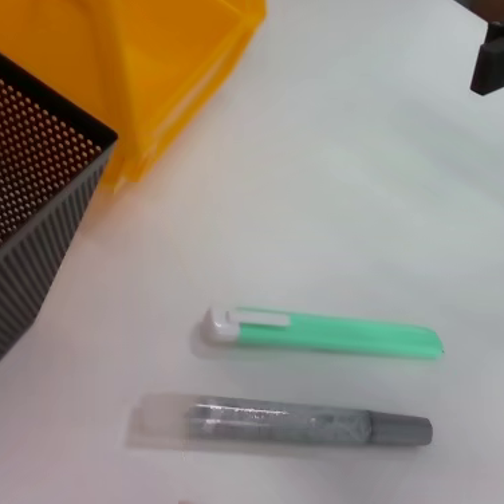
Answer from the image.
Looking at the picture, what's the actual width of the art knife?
Measured across, the art knife comes to 16 millimeters.
